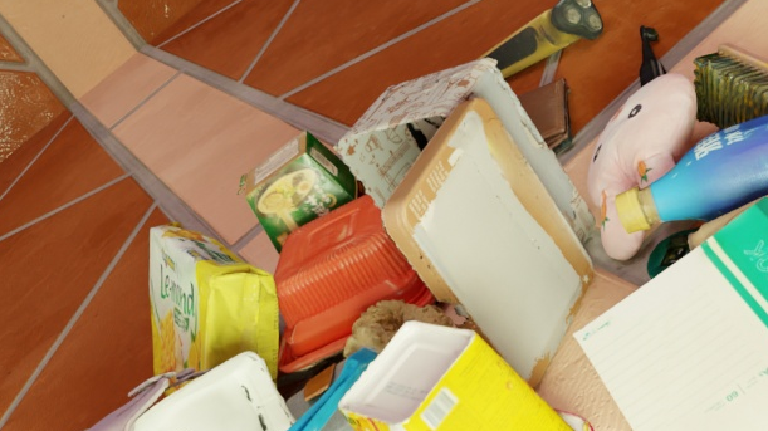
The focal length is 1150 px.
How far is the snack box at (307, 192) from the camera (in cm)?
118.2
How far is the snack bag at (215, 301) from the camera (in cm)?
104.1
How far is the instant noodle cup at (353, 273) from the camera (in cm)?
103.9
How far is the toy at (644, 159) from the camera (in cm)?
89.3
